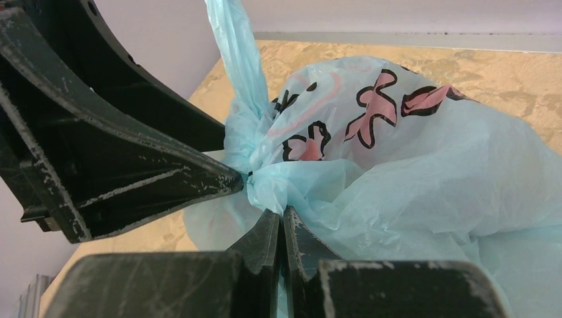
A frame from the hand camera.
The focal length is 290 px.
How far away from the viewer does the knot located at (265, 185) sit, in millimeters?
Somewhere near 145 mm.
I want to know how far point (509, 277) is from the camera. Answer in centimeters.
Looks like 16.6 cm.
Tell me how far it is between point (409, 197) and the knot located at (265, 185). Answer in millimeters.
73 mm
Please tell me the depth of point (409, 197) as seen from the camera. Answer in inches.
That's 5.7 in.
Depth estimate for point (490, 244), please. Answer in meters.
The depth is 0.176 m.
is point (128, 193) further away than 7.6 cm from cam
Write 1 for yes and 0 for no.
1
